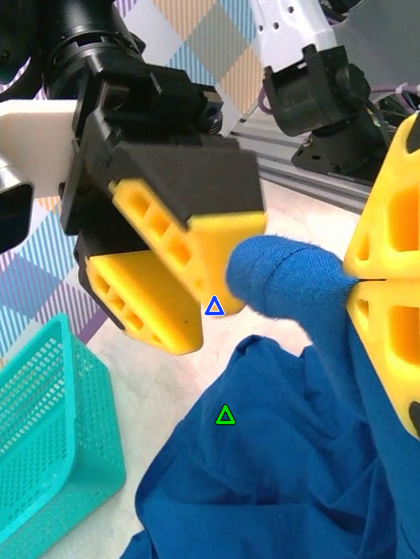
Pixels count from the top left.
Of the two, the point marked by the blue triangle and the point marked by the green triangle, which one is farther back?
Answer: The point marked by the green triangle is more distant.
